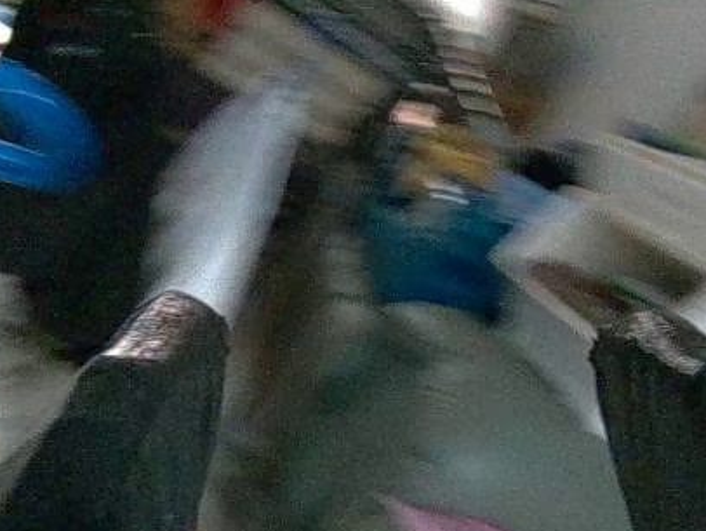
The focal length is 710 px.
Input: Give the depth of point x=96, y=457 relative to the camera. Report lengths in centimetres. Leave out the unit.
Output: 6.2
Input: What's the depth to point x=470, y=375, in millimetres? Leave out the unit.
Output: 968
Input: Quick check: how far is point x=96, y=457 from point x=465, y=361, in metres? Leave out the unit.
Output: 0.961
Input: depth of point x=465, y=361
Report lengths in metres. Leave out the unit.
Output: 0.998
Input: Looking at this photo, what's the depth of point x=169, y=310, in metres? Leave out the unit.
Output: 0.092
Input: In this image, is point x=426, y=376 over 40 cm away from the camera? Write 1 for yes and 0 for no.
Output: 1
